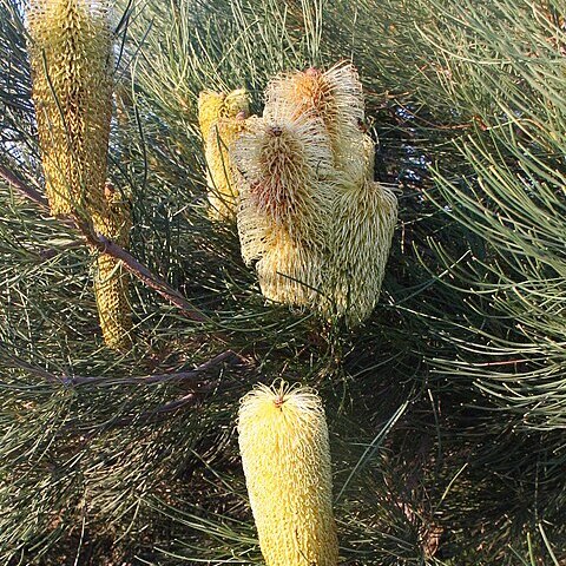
Give me the depth of the yellow cylindrical bloom at (357, 244).
(A) 48 centimeters
(B) 88 centimeters
(C) 26 centimeters
(D) 160 centimeters
Answer: B
What is the longest measurement of the cylindrical flower cone at (285, 204)?
(A) 7 centimeters
(B) 3 centimeters
(C) 14 centimeters
Answer: C
10 centimeters wide hole, the cylindrical flower cone at (285, 204) pass or not
(A) Yes
(B) No
Answer: A
How far does the camera sit from the yellow flower spike at (113, 272)?
(A) 92 centimeters
(B) 188 centimeters
(C) 785 centimeters
(D) 385 centimeters
Answer: A
Any idea how far the cylindrical flower cone at (285, 204) is from the yellow cylindrical bloom at (357, 244)?
(A) 2 centimeters
(B) 7 centimeters
(C) 4 centimeters
Answer: B
Do you know how wide the yellow flower spike at (113, 272) is? Report lengths in cm. No need to be exact.
Answer: 3 centimeters.
What does the yellow flower spike at (113, 272) measure lengthwise?
(A) 6 centimeters
(B) 4 centimeters
(C) 9 centimeters
(D) 14 centimeters
Answer: D
